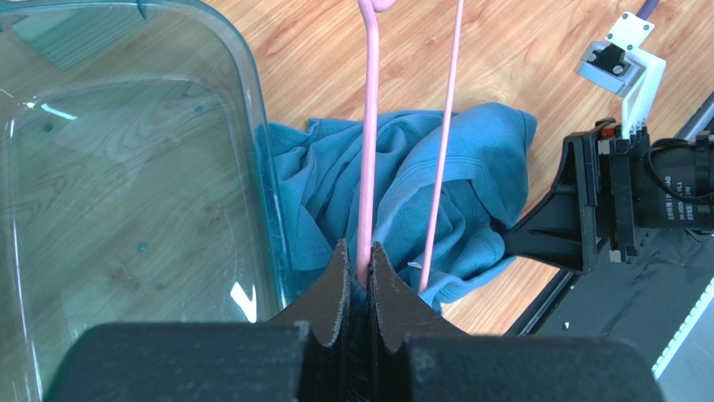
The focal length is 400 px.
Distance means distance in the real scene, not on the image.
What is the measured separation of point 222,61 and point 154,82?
6.5cm

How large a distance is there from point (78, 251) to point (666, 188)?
450mm

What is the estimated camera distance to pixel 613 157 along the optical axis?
0.26 meters

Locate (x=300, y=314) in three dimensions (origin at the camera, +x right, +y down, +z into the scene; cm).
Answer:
(-1.2, 2.3, 8.1)

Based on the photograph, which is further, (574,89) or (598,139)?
(574,89)

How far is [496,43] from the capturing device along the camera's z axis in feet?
1.38

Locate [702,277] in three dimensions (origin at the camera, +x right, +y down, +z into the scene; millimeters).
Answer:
(372, 82, 415)

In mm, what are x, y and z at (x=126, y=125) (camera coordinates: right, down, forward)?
(-208, -68, 358)

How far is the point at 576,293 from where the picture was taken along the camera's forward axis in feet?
1.30

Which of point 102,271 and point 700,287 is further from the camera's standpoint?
point 700,287

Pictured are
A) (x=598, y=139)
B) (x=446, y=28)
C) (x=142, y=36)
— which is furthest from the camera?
(x=446, y=28)

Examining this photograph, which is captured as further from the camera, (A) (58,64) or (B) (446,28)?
(B) (446,28)

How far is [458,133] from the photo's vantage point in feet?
1.14

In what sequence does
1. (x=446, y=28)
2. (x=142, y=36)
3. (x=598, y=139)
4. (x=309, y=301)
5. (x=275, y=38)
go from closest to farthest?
1. (x=309, y=301)
2. (x=598, y=139)
3. (x=142, y=36)
4. (x=275, y=38)
5. (x=446, y=28)

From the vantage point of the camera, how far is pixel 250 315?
1.161ft

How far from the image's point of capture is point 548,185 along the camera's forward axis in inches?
16.10

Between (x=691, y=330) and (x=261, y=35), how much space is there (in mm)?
538

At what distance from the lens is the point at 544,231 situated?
0.999ft

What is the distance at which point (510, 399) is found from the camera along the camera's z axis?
0.03 metres

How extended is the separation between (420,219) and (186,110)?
236 mm

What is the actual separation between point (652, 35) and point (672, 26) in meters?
0.03

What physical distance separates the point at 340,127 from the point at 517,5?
0.25 meters

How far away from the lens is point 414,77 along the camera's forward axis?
40.2cm
